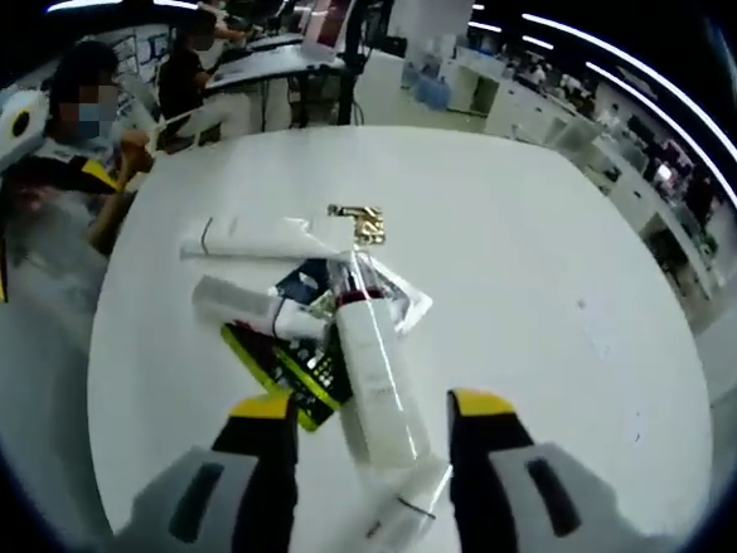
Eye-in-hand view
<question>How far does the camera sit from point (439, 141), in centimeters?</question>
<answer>48.9 centimeters</answer>
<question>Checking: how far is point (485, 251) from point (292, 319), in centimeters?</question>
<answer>23.9 centimeters</answer>
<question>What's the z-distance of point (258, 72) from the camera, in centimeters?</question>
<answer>34.3 centimeters</answer>
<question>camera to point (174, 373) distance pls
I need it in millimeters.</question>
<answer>170 millimeters</answer>
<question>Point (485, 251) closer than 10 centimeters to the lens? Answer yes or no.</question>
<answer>no</answer>
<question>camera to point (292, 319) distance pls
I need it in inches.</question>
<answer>7.4 inches</answer>
